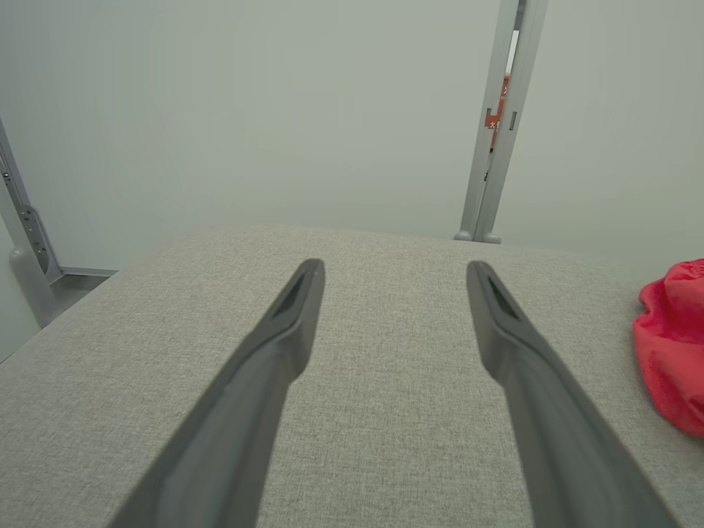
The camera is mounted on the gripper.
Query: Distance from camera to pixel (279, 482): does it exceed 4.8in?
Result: Yes
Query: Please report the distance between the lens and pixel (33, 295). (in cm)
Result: 68.3cm or so.
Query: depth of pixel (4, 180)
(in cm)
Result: Roughly 62.1cm.
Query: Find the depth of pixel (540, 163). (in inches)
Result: That's 27.0in.
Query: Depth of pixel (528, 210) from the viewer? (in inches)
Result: Looks like 29.1in.
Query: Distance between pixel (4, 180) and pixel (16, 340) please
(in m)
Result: ~0.279m
